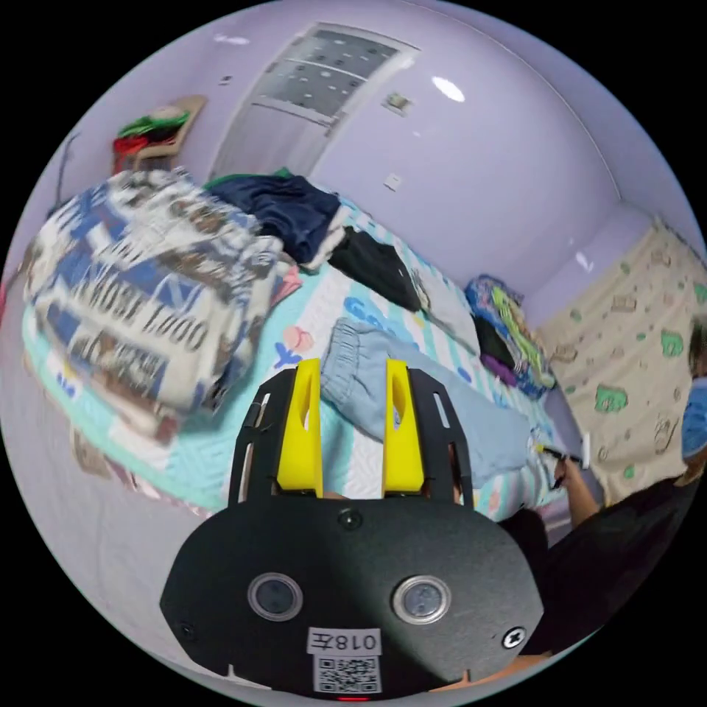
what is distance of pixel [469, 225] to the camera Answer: 124 centimeters
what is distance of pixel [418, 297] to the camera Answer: 70 centimeters
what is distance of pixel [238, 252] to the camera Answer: 19 centimeters
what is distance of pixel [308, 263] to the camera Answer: 43 centimeters
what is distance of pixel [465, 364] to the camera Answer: 72 centimeters
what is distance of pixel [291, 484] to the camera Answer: 6 centimeters
